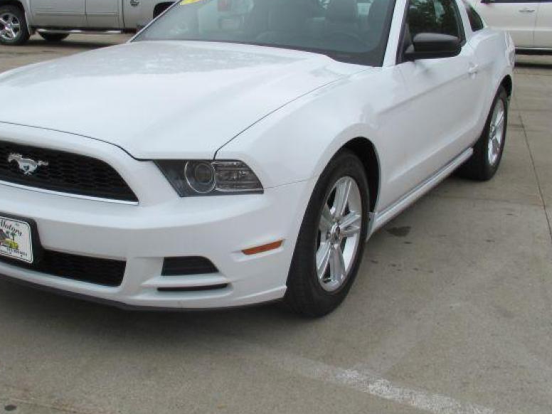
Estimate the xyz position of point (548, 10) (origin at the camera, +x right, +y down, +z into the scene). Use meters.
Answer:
(4.90, -3.54, 14.08)

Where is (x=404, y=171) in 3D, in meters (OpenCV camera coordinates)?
(0.70, -0.20, 4.30)

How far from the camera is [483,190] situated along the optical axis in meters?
6.03

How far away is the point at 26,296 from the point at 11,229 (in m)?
0.70

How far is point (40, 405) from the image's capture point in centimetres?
287

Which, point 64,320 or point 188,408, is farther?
point 64,320

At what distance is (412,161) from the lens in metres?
4.42

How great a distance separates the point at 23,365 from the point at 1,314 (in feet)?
1.70

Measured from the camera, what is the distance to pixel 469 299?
3965 mm

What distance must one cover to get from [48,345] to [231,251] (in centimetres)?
94

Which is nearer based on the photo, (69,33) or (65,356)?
(65,356)

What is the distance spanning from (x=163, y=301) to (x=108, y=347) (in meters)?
0.40

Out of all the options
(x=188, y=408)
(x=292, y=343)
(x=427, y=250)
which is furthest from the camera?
(x=427, y=250)

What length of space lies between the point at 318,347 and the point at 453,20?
9.93 ft

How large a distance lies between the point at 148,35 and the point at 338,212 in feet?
6.55

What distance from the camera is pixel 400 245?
4721 millimetres

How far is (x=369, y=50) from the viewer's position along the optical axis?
166 inches

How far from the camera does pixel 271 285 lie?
10.7ft

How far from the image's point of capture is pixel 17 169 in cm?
327

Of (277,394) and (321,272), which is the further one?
(321,272)

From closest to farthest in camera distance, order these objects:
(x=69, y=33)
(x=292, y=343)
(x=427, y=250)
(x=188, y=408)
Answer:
(x=188, y=408)
(x=292, y=343)
(x=427, y=250)
(x=69, y=33)

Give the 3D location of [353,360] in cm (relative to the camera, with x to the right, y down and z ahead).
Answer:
(33, 64, 331)

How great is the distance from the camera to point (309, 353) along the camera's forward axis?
3356 millimetres
